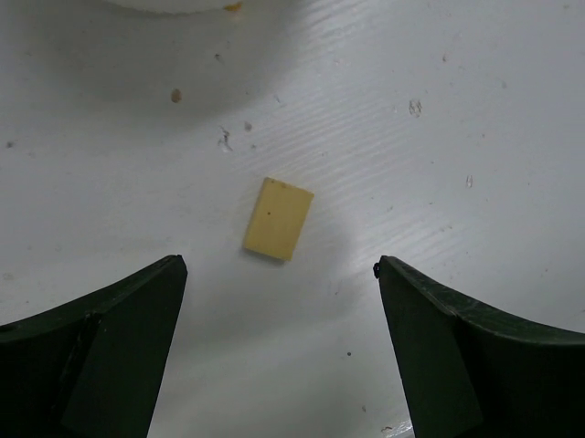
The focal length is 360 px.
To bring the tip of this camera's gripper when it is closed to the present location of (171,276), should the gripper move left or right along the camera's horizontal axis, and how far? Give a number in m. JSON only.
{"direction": "left", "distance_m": 0.040}

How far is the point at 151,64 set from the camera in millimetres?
148

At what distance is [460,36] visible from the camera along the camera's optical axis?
165 mm

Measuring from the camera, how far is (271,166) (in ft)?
0.528

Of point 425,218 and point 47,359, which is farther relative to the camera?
point 425,218

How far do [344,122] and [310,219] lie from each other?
0.154ft

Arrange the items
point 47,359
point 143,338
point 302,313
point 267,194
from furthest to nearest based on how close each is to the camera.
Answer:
1. point 302,313
2. point 267,194
3. point 143,338
4. point 47,359

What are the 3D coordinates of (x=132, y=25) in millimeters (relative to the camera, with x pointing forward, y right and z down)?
(145, -66, -82)

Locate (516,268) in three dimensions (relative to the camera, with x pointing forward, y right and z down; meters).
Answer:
(0.187, 0.117, 0.023)

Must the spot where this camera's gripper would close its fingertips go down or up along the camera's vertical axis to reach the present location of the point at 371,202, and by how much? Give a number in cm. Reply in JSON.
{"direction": "up", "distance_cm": 2.7}

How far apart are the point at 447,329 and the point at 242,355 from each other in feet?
0.377

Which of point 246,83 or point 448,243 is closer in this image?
point 246,83

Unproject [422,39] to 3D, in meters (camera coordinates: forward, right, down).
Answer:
(0.163, 0.059, -0.085)

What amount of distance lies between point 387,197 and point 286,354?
91 millimetres

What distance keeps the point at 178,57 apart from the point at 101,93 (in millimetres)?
35

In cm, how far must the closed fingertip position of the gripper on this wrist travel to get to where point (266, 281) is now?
2.3

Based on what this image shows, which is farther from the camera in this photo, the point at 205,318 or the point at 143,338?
the point at 205,318

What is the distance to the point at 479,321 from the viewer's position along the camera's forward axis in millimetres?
78

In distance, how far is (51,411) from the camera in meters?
0.070

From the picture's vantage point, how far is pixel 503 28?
167mm

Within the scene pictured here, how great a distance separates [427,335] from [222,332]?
103 mm

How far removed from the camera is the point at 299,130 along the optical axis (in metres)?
0.160

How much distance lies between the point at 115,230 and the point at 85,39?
7.9cm

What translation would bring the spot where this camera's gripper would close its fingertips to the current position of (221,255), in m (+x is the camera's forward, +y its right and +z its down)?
(0.014, -0.028, -0.002)

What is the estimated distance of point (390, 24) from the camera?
160 mm

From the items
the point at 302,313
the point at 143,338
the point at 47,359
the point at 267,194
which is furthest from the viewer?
the point at 302,313

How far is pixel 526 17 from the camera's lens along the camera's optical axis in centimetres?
16.8
